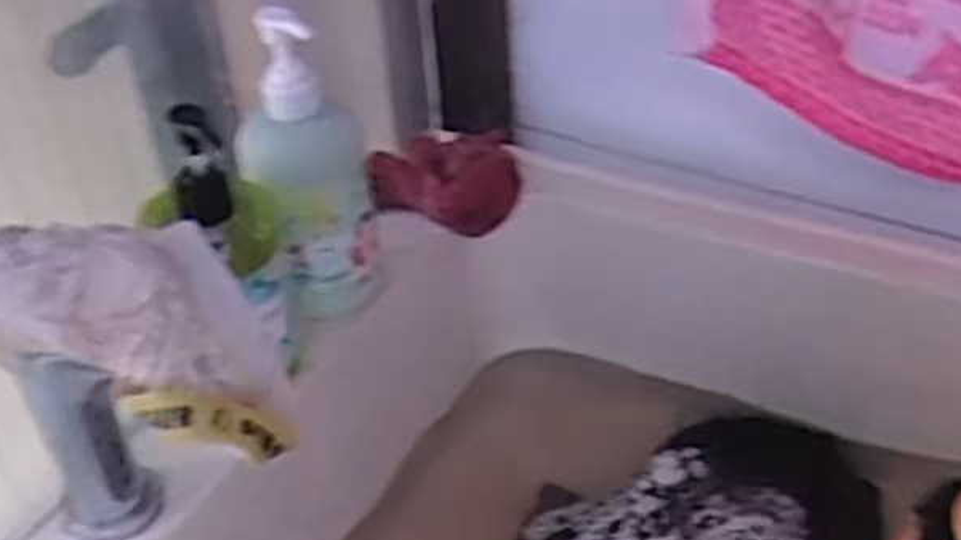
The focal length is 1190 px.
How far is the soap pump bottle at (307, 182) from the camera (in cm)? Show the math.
Endpoints: (254, 15), (375, 292)
True span ≈ 17.5 cm
Apparent span = √((375 − 254)² + (292 − 15)²) = 302 px
Depth = focal length × true span ÷ apparent span = 1190 × 17.5 ÷ 302 = 69.0 cm
